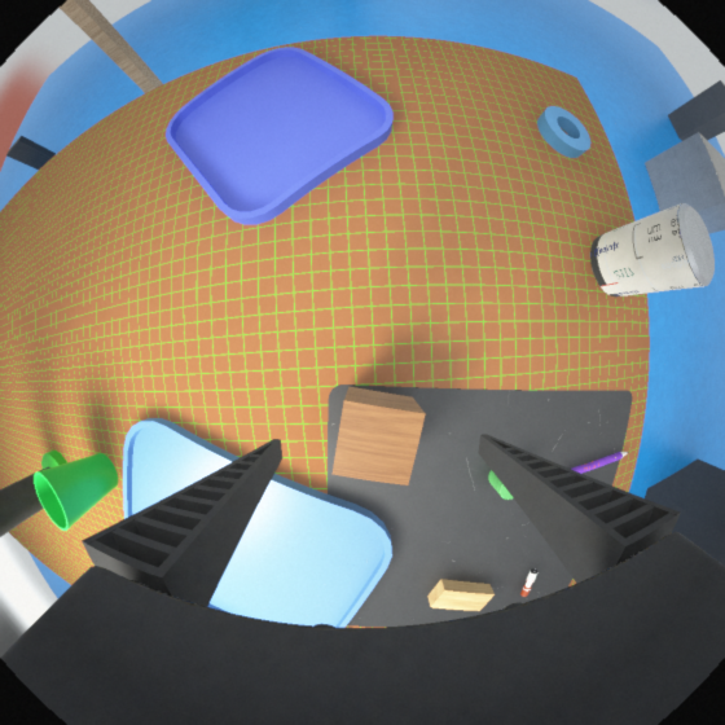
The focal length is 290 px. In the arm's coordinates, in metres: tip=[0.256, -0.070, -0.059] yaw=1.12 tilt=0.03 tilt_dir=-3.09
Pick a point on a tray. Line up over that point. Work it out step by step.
Tray: pixel (281, 540)
Spot straight below the gripper: (379, 430)
Gap right in the picture ≈ -0.093 m
Gap up in the picture ≈ -0.135 m
Picture right, in the arm's axes = (cos(yaw), sin(yaw)) = (cos(1.12), sin(1.12)) = (0.436, 0.900)
Picture up, in the arm's axes = (-sin(yaw), cos(yaw)) = (-0.900, 0.436)
Move = gap right × picture right + gap up × picture up = -0.093 × (0.436, 0.900) + (-0.135) × (-0.900, 0.436) = (0.081, -0.143) m
Target = tip + move = (0.256, -0.070) + (0.081, -0.143) = (0.337, -0.213) m
Length of the move = √(0.081² + (-0.143)²) = 0.164 m
Already lined up (within 0.02 m)? 0.164 ≥ 0.02, so no
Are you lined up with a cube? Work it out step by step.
Cube: pixel (378, 436)
Spot straight below the gripper: (379, 430)
Gap right in the picture ≈ -0.001 m
Gap up in the picture ≈ -0.005 m
Picture right, in the arm's axes = (cos(yaw), sin(yaw)) = (cos(1.12), sin(1.12)) = (0.436, 0.900)
Picture up, in the arm's axes = (-sin(yaw), cos(yaw)) = (-0.900, 0.436)
Move = gap right × picture right + gap up × picture up = -0.001 × (0.436, 0.900) + (-0.005) × (-0.900, 0.436) = (0.004, -0.003) m
Target = tip + move = (0.256, -0.070) + (0.004, -0.003) = (0.260, -0.073) m
Length of the move = √(0.004² + (-0.003)²) = 0.005 m
Lined up (within 0.02 m)? 0.005 < 0.02, so yes
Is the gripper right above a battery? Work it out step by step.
Battery: pixel (528, 583)
Spot straight below the gripper: (379, 430)
Gap right in the picture ≈ 0.187 m
Gap up in the picture ≈ -0.232 m
Picture right, in the arm's axes = (cos(yaw), sin(yaw)) = (cos(1.12), sin(1.12)) = (0.436, 0.900)
Picture up, in the arm's axes = (-sin(yaw), cos(yaw)) = (-0.900, 0.436)
Move = gap right × picture right + gap up × picture up = 0.187 × (0.436, 0.900) + (-0.232) × (-0.900, 0.436) = (0.290, 0.067) m
Target = tip + move = (0.256, -0.070) + (0.290, 0.067) = (0.546, -0.003) m
Length of the move = √(0.290² + 0.067²) = 0.298 m
Lined up (within 0.02 m)? 0.298 ≥ 0.02, so no
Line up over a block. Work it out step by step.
Block: pixel (460, 596)
Spot straight below the gripper: (379, 430)
Gap right in the picture ≈ 0.091 m
Gap up in the picture ≈ -0.213 m
Picture right, in the arm's axes = (cos(yaw), sin(yaw)) = (cos(1.12), sin(1.12)) = (0.436, 0.900)
Picture up, in the arm's axes = (-sin(yaw), cos(yaw)) = (-0.900, 0.436)
Move = gap right × picture right + gap up × picture up = 0.091 × (0.436, 0.900) + (-0.213) × (-0.900, 0.436) = (0.231, -0.011) m
Target = tip + move = (0.256, -0.070) + (0.231, -0.011) = (0.487, -0.081) m
Length of the move = √(0.231² + (-0.011)²) = 0.231 m
Already lined up (within 0.02 m)? 0.231 ≥ 0.02, so no
